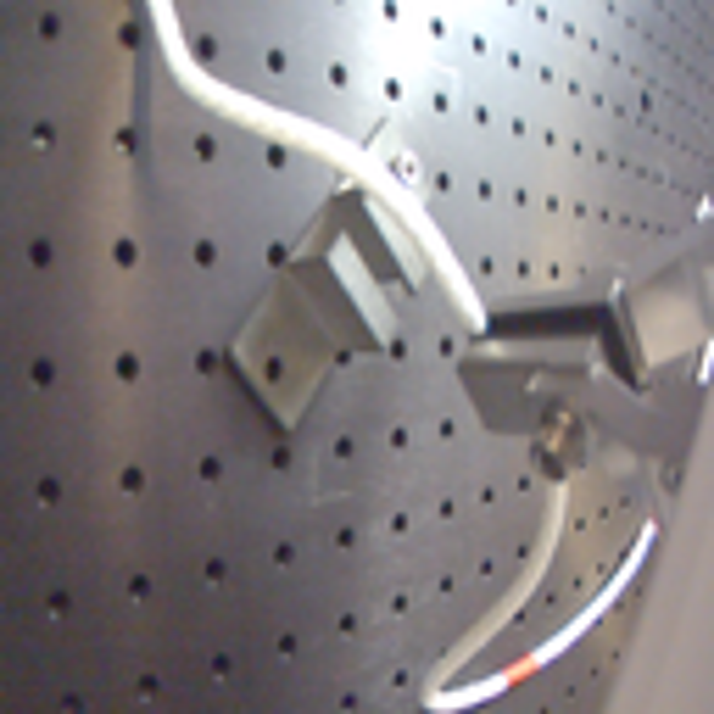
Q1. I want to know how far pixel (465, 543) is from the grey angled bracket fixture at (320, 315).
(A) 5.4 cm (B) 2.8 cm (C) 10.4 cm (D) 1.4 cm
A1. (C) 10.4 cm

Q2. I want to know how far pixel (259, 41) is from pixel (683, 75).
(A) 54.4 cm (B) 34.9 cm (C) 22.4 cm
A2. (B) 34.9 cm

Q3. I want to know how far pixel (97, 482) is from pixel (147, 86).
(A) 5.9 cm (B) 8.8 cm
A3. (B) 8.8 cm

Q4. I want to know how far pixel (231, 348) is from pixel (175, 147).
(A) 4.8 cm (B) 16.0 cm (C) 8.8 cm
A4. (A) 4.8 cm

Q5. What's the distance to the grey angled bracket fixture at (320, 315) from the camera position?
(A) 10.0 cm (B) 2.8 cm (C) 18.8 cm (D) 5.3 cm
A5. (C) 18.8 cm

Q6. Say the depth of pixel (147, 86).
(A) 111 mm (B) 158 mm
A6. (B) 158 mm

